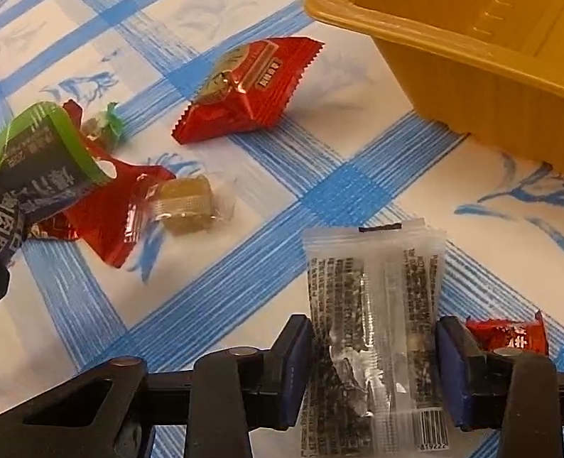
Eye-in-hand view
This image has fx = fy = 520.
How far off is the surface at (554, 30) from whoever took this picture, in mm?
239 millimetres
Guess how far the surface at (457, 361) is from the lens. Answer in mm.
100 millimetres
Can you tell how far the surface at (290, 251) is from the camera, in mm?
203 millimetres
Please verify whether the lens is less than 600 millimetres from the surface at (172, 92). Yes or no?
yes
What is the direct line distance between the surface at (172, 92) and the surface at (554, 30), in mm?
206 millimetres
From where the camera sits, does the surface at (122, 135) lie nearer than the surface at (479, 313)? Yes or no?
no
